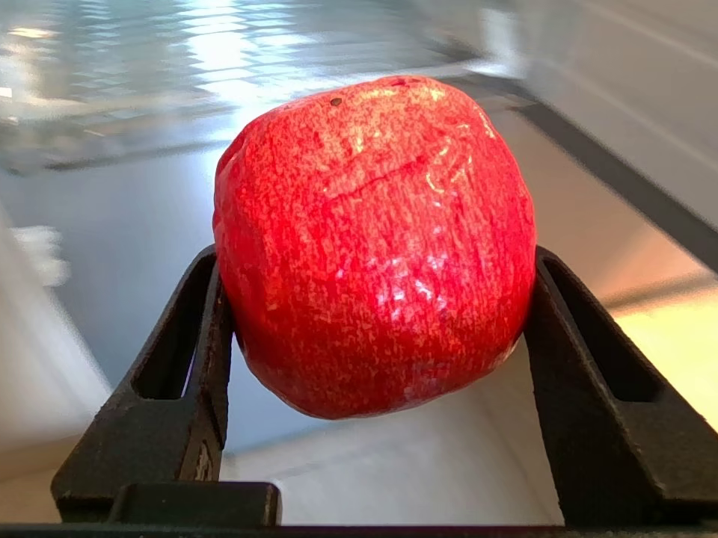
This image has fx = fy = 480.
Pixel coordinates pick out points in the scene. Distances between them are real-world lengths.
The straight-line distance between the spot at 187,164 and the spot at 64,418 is 633 millimeters.
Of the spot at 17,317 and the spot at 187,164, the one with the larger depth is the spot at 17,317.
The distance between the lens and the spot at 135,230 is 558 millimeters.
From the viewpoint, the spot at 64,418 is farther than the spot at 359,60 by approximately 294 millimeters.
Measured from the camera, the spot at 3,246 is 597 millimeters away.
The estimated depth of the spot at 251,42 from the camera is 545 millimeters.
